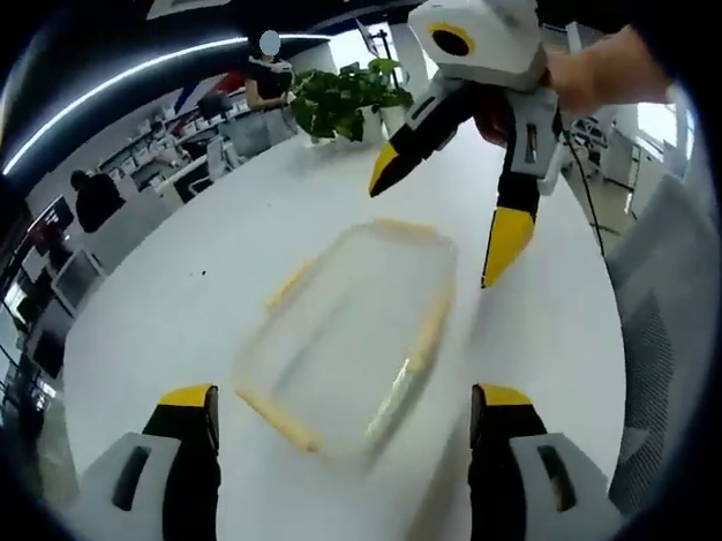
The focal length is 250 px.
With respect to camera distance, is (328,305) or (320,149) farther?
(320,149)

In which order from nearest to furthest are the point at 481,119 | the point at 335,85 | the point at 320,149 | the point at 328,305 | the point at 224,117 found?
the point at 481,119
the point at 328,305
the point at 335,85
the point at 320,149
the point at 224,117

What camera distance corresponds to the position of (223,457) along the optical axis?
0.144 meters

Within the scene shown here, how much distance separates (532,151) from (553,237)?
0.763ft

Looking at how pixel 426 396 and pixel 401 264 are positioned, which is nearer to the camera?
pixel 426 396

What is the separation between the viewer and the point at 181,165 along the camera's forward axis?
3.177 meters

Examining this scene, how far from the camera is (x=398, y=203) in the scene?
15.26 inches

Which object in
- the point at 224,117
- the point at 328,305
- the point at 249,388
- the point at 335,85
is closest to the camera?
the point at 249,388

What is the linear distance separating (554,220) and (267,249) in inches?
18.03

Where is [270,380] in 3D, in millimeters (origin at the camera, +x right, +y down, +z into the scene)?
(-85, 103, 202)

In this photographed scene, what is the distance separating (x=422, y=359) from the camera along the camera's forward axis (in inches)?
7.58

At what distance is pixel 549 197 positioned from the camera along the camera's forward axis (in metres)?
0.332

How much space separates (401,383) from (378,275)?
0.130 meters

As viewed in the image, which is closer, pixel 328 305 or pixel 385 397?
pixel 385 397

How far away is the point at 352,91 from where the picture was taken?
0.534 m

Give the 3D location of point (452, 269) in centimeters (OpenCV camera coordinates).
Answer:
(10.2, -0.2, 26.0)

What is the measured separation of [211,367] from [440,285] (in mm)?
267

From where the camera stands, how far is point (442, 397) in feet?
0.539

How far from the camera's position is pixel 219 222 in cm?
51.6

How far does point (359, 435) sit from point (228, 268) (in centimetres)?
31.9

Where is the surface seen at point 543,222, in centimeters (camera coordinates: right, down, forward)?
(27.7, -7.4, 28.8)

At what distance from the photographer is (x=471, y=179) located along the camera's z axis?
1.367ft

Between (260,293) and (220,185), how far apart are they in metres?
0.771
